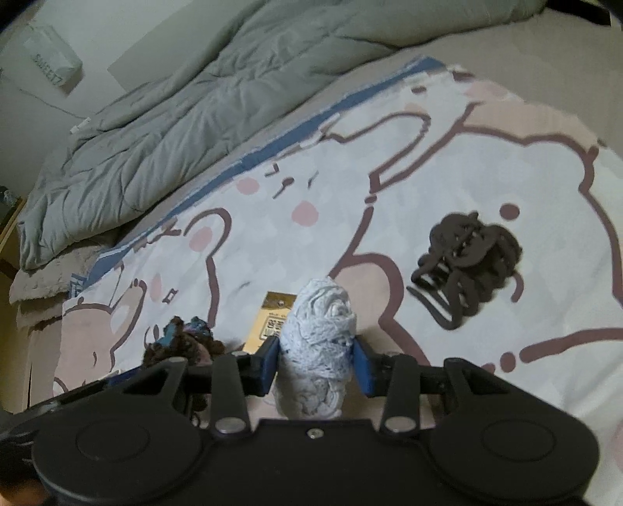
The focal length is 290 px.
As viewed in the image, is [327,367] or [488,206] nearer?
[327,367]

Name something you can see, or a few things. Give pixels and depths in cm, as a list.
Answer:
- blue scrunchie (183, 338): 20.2 cm
- pale grey-white knitted scrunchie (319, 338): 12.5 cm
- yellow carton (272, 322): 24.2 cm

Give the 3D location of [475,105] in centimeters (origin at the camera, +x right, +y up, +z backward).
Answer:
(19.7, 20.6, -28.0)

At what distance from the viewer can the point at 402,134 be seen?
0.323 m

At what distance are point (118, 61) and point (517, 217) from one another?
4.107 feet

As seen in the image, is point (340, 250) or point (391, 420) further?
point (340, 250)

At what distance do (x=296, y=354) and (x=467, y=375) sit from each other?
0.072 m

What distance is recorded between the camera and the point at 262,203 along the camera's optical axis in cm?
37.4

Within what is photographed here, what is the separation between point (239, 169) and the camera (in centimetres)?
46.7

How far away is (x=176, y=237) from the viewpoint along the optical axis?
16.67 inches

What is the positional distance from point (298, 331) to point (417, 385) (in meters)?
0.065

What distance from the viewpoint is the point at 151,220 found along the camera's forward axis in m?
0.575

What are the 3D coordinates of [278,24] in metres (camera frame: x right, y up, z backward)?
(-0.109, 0.685, -0.585)

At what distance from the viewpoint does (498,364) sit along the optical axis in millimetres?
164

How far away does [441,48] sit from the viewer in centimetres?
43.5

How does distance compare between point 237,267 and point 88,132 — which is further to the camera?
point 88,132

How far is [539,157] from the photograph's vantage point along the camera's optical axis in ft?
0.711

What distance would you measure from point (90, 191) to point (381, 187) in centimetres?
67.7
